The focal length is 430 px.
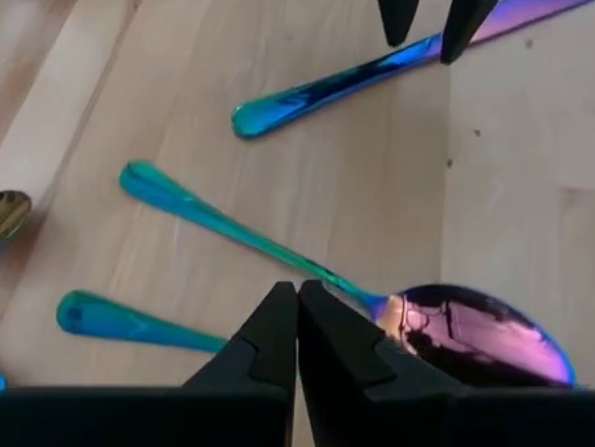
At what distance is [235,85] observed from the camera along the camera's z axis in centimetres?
22.8

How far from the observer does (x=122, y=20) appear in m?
0.256

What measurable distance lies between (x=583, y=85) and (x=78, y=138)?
251 mm

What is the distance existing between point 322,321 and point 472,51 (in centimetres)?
19.7

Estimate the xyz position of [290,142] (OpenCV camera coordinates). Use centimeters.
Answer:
(-0.4, -3.9, 21.1)

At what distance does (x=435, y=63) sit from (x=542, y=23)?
2.33 inches

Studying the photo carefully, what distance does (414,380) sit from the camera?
0.062 metres

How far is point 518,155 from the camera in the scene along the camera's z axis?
0.657ft

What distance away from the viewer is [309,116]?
217mm

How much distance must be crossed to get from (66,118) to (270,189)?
0.126 m

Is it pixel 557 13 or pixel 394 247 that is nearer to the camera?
pixel 394 247

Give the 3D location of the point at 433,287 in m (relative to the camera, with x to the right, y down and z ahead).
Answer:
(0.051, 0.024, 0.168)

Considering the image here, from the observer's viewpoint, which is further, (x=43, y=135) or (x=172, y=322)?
(x=43, y=135)

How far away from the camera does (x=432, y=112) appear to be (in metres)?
0.213

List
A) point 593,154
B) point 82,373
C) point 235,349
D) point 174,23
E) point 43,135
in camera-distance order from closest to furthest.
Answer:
point 235,349, point 82,373, point 593,154, point 43,135, point 174,23

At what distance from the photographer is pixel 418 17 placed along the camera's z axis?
0.239 metres

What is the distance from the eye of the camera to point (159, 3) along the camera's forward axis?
0.260 metres
